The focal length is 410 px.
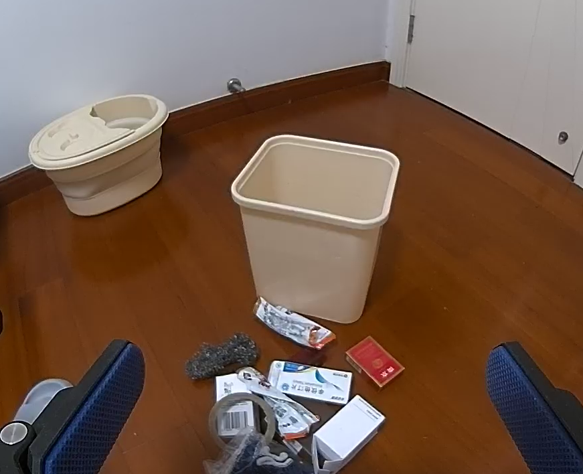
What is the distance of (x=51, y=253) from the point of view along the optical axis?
87.4 cm

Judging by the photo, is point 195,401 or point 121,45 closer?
point 195,401

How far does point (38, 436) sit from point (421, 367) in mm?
672

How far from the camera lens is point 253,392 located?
0.577 m

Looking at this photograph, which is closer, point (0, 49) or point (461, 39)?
point (0, 49)

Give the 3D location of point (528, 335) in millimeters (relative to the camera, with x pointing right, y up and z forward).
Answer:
(451, -193, 682)

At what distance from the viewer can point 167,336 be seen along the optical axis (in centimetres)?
71.5

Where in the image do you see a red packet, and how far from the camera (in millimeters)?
(374, 361), 658 millimeters

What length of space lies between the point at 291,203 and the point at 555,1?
100.2 cm

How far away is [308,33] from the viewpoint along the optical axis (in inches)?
52.45

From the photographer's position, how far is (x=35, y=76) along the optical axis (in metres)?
0.918

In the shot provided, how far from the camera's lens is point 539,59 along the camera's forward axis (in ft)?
3.361

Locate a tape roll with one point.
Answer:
[240, 417]

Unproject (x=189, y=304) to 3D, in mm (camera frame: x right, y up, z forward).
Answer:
(-195, -130, 768)

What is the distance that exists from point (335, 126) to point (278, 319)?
0.777 meters

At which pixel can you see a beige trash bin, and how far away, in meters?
(314, 230), 0.599 meters

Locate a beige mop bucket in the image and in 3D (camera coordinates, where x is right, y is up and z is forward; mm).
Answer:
[97, 150], at (-438, 189, 841)

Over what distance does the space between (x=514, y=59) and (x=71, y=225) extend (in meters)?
1.397

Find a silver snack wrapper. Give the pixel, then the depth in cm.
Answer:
(291,323), 70.3 cm

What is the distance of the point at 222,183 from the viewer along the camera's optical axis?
1.062 meters

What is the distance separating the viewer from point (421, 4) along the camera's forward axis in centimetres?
130.7

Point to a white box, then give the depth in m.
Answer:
[349,428], 0.512 m
